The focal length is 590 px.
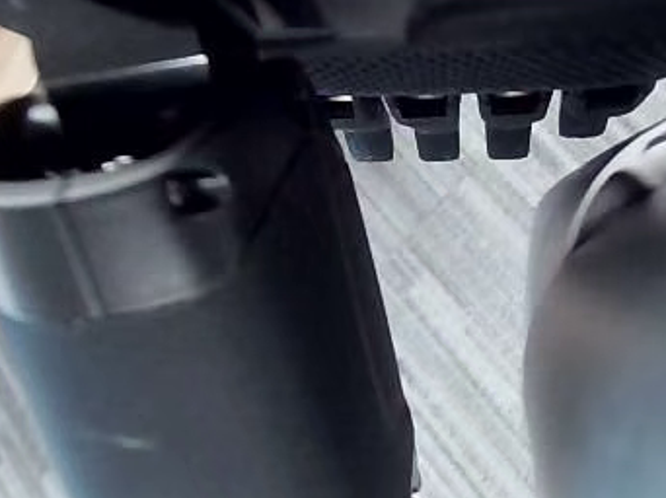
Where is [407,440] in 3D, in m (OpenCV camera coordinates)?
(0.010, 0.027, 0.081)

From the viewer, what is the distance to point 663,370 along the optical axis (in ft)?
0.349

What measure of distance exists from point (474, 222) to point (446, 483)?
0.296 m

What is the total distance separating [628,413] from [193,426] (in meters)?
0.089

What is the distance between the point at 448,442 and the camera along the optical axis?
0.647 metres

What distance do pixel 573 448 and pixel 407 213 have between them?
0.576 meters

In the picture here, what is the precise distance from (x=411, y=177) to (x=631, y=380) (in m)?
0.586

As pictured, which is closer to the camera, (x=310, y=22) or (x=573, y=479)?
(x=310, y=22)

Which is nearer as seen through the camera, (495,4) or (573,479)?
(495,4)

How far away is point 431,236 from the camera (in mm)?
669

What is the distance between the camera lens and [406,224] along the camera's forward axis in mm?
687

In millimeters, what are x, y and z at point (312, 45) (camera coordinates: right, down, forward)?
(-2, -21, 63)

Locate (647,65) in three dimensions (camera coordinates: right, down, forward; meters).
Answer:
(0.038, -0.023, 0.066)

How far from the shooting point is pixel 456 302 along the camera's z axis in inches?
25.55

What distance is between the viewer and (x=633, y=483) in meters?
0.102

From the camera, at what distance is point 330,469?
0.204ft

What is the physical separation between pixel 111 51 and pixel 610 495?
10.9 centimetres

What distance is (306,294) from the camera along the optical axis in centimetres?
5.9

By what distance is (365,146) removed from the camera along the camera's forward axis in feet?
0.435

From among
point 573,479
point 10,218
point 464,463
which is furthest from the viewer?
point 464,463

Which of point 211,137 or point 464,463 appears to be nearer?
point 211,137

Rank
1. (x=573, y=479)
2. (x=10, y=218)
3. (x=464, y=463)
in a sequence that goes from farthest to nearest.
1. (x=464, y=463)
2. (x=573, y=479)
3. (x=10, y=218)

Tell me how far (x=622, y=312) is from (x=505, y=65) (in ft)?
0.260
